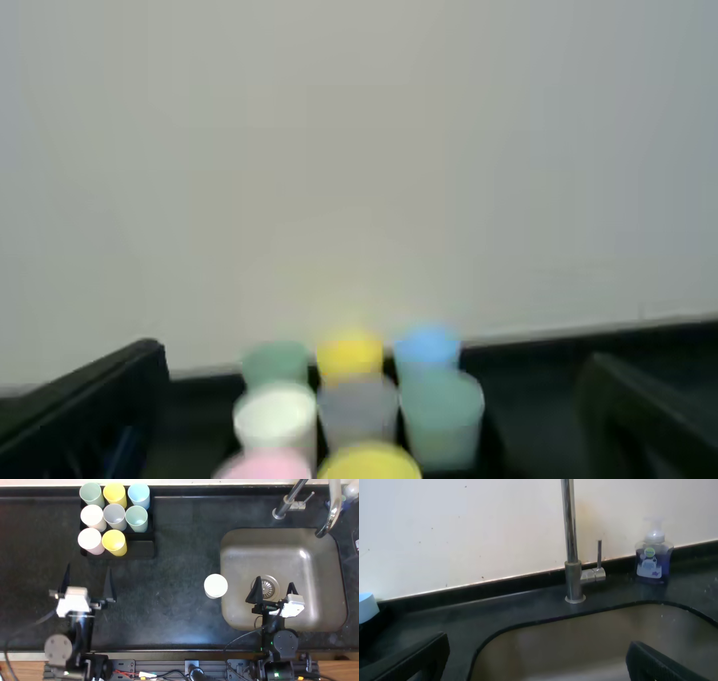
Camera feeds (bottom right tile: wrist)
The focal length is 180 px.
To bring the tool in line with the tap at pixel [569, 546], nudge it right.
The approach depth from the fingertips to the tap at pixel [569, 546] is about 0.328 meters.
